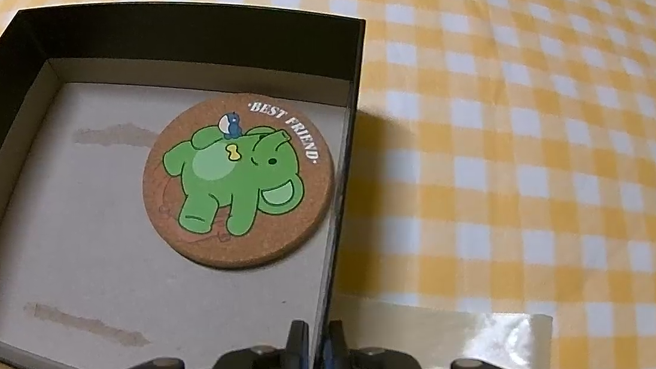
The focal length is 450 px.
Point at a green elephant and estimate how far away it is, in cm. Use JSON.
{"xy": [251, 173], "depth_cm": 22.3}
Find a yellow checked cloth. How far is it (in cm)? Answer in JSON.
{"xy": [544, 154], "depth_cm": 24.4}
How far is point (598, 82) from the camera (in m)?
0.27
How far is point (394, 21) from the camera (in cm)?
27.7
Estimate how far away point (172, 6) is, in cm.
19.5
